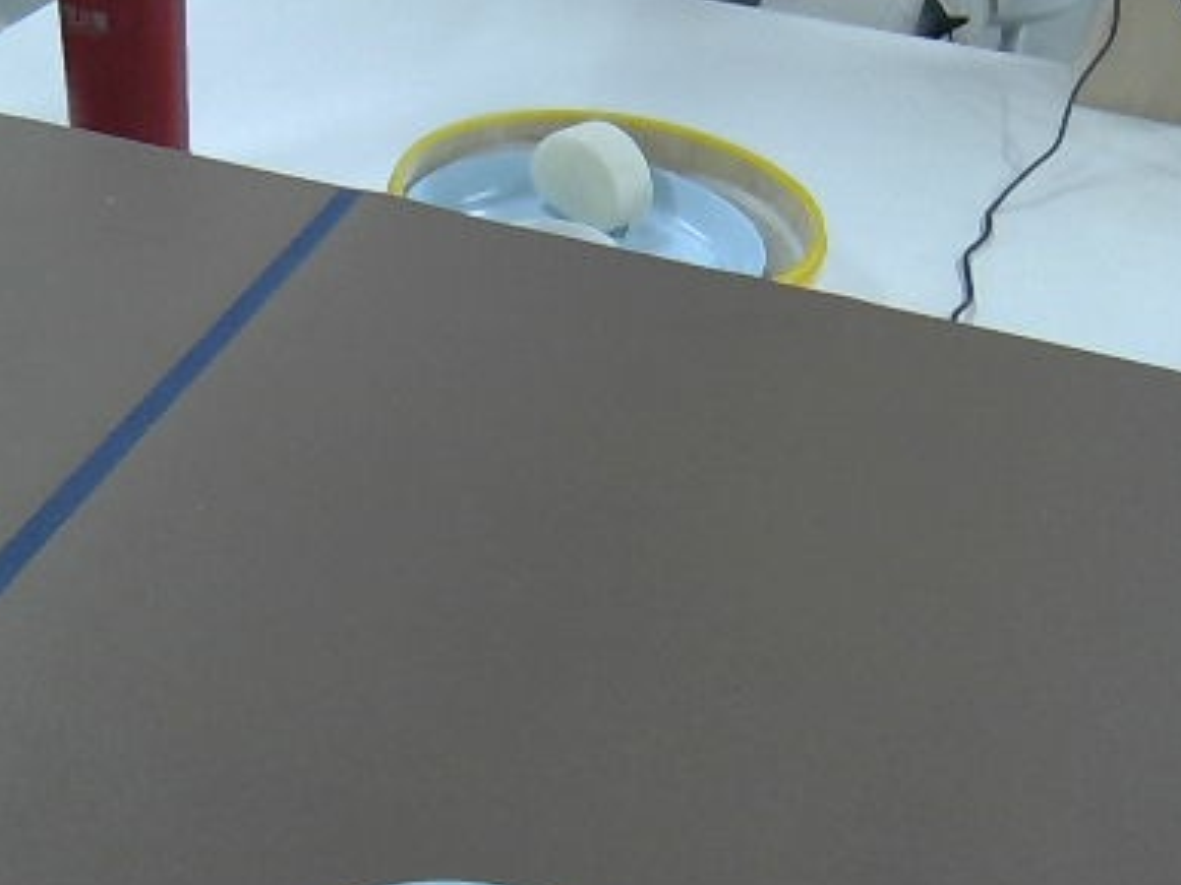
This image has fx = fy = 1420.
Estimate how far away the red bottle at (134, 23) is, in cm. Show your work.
Real size ~ 6.1 cm
Endpoints: (62, 26), (184, 22)
Apparent size = sqrt((184 - 62)**2 + (26 - 22)**2) = 122 px
Depth = focal length * real size / apparent size = 1420 * 6.1 / 122 = 71.0 cm
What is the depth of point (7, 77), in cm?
94.0
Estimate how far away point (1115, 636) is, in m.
0.41
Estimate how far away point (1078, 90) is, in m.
1.03
